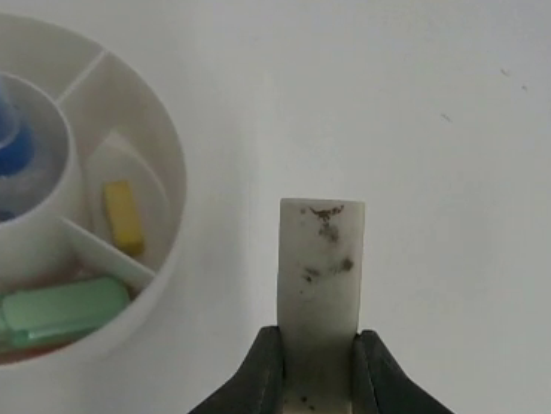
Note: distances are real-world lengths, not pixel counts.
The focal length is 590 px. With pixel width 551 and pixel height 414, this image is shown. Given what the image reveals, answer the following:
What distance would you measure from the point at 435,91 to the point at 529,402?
22.3cm

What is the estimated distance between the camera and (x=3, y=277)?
231 millimetres

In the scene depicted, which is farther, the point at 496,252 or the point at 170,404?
the point at 496,252

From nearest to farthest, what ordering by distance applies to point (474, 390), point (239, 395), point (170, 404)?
point (239, 395) < point (170, 404) < point (474, 390)

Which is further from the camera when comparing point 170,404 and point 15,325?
point 170,404

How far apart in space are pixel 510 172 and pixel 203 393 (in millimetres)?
262

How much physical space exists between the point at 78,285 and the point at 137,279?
0.022 m

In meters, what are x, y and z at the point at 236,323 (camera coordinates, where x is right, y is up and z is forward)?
(-0.022, -0.066, 0.328)

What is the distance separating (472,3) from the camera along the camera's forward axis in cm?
46.0

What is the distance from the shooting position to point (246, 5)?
0.408m

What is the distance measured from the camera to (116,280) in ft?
0.788

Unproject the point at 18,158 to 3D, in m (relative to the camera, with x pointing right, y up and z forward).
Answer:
(-0.086, 0.016, 0.208)

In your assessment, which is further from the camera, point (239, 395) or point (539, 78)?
point (539, 78)

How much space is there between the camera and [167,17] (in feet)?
1.282

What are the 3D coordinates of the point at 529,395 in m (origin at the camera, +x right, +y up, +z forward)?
(0.162, -0.120, 0.351)

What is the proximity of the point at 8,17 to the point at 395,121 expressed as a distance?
0.240 meters

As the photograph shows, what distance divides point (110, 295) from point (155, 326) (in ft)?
0.293

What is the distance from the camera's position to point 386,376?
10.6 centimetres

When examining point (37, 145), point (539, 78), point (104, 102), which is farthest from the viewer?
point (539, 78)

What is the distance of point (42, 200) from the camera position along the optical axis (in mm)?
222

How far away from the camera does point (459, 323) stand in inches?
14.09

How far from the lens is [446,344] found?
351 mm

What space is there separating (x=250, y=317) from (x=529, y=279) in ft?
0.636
